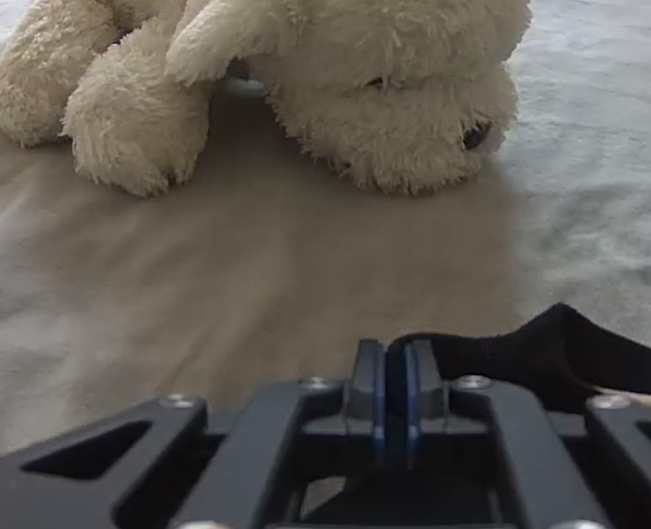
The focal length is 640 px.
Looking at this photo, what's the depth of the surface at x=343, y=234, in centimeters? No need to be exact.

approximately 24 cm

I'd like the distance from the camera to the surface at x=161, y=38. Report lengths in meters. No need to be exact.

approximately 0.27 m

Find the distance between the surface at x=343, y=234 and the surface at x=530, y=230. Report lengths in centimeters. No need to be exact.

approximately 7 cm

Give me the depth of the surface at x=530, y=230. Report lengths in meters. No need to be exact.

approximately 0.24 m

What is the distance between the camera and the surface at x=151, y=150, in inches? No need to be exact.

approximately 10 in

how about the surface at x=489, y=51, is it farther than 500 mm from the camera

nope

